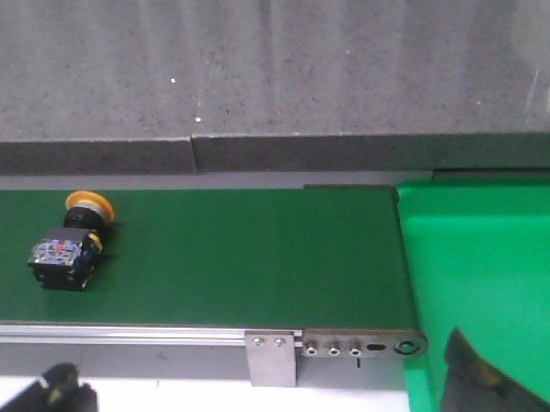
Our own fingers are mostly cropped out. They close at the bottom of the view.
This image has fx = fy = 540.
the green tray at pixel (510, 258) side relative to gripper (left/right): right
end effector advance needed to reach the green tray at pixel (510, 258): 0.35 m
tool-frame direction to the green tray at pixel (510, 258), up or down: down
